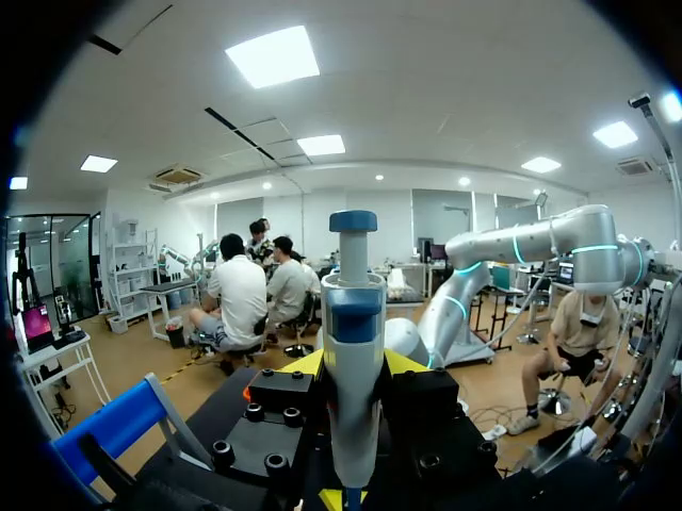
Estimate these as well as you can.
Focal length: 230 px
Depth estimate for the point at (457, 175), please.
That's 12.4 feet.
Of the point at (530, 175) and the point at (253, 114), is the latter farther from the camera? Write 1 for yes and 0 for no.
0
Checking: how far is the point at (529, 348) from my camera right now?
Its depth is about 6.6 feet.
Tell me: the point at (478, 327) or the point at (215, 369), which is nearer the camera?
The point at (215, 369) is nearer the lens.
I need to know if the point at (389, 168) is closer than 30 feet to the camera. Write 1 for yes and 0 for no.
1
